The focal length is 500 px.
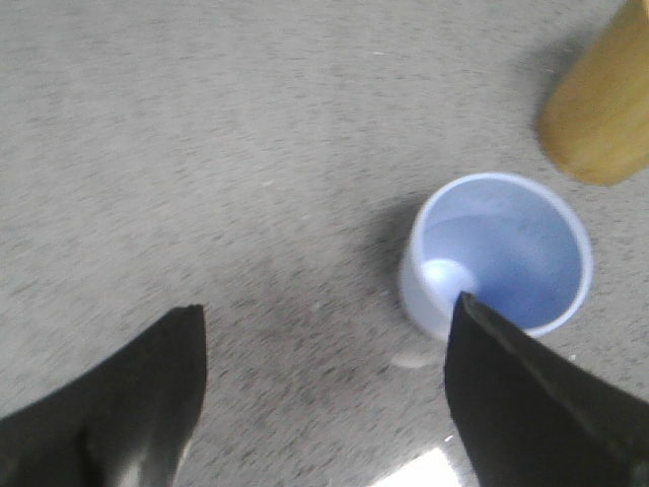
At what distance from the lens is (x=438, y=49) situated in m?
0.383

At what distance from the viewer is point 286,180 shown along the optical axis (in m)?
0.344

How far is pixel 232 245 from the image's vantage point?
1.073 feet

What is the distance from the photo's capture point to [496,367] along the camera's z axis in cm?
9.2

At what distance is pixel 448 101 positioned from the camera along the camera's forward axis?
1.209 feet

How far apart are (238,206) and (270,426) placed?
0.140 meters

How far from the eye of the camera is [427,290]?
0.217 m

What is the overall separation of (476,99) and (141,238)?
0.256 metres

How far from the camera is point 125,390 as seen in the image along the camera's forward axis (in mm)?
77

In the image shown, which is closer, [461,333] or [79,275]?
[461,333]

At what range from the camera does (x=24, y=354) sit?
11.79 inches

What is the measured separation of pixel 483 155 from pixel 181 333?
0.300 m

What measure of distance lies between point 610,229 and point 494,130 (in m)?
0.103

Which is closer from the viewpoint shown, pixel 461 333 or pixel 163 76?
pixel 461 333

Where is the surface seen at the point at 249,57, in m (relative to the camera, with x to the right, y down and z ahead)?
(-0.057, -0.123, 0.375)

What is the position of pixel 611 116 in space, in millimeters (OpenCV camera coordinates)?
(163, -60, 285)

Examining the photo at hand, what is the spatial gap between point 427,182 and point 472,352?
254mm

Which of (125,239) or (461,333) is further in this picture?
(125,239)

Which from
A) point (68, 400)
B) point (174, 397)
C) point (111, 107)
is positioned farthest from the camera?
point (111, 107)

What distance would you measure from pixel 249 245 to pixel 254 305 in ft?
0.132

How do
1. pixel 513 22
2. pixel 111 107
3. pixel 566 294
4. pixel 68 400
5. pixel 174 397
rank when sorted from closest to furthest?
1. pixel 68 400
2. pixel 174 397
3. pixel 566 294
4. pixel 111 107
5. pixel 513 22

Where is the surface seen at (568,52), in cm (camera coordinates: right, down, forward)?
(18.7, -13.0, 38.5)

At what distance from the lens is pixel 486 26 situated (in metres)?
0.391
